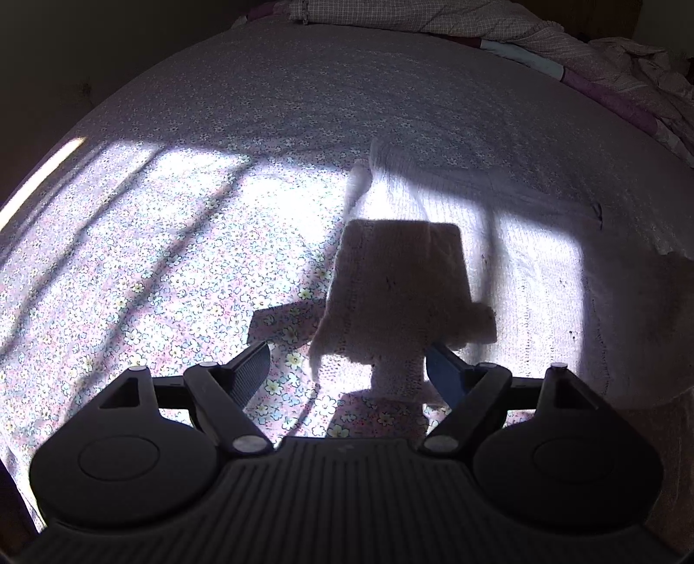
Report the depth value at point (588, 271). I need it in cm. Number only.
25.4
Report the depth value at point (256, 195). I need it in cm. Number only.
27.6
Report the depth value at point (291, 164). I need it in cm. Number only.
30.1
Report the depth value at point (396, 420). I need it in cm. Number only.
16.4
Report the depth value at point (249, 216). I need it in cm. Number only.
26.0
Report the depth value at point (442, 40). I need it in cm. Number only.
70.0
